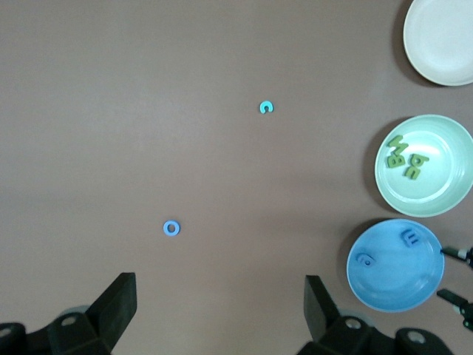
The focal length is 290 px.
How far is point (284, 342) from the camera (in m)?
0.626
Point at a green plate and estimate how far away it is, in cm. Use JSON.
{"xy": [421, 188], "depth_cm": 57.4}
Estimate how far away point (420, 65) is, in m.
0.542
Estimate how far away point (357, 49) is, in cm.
54.8
